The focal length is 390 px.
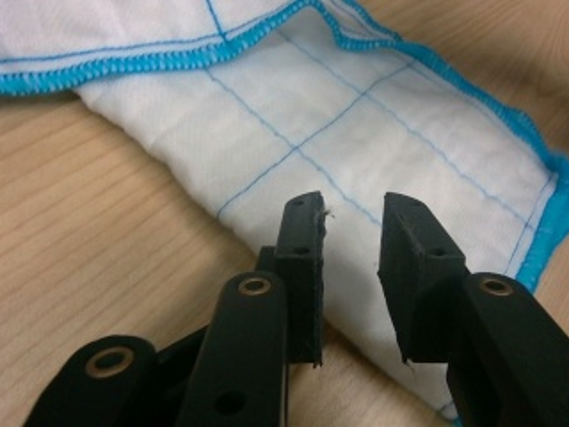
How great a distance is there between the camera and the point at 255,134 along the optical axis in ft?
0.47

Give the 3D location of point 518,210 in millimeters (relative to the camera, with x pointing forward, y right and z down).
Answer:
(146, 94, -1)

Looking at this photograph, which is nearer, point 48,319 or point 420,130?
point 48,319

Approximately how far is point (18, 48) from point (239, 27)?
0.07 metres

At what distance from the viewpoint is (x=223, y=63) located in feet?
0.50

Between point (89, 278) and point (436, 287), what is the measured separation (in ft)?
0.31

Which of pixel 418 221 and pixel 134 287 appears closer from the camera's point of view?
pixel 418 221

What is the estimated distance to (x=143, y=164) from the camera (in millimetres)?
136

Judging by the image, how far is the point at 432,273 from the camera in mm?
70

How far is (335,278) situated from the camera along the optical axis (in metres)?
0.12

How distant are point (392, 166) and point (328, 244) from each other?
4.7 cm

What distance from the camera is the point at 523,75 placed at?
20.1 cm

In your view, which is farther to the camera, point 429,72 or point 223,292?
point 429,72

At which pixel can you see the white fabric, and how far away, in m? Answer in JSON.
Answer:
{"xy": [367, 134], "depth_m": 0.152}

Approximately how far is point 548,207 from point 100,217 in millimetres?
168

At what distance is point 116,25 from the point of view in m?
0.14

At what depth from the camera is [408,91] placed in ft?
0.54

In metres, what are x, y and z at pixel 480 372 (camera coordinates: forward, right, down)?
(0.060, 0.032, 0.026)
